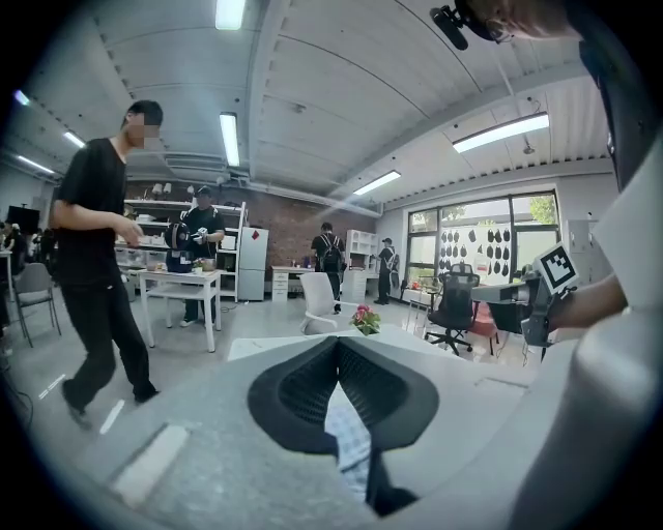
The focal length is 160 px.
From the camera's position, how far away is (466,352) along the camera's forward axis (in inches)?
57.69

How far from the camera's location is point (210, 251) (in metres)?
1.59

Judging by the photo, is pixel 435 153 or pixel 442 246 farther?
pixel 442 246

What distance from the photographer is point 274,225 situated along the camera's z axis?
11.919ft

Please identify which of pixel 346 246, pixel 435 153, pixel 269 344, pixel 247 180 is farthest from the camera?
pixel 346 246

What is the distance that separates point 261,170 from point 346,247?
2.97 metres

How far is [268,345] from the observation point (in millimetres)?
455

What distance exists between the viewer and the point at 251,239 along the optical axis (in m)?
2.90

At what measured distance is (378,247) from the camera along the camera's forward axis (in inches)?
190.70

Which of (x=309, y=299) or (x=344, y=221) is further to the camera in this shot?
(x=344, y=221)

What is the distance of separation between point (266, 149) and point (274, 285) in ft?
8.77

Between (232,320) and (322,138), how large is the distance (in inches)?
121.85

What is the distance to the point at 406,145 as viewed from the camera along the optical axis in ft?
5.82

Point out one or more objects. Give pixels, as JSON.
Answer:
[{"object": "checked cloth", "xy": [347, 444]}]

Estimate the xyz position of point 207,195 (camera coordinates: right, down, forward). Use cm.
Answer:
(-149.0, -75.2, 145.9)

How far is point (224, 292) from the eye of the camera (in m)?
2.70

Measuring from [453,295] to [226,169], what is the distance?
4568 mm

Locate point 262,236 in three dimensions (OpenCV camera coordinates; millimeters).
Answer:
(-1473, -462, 3004)
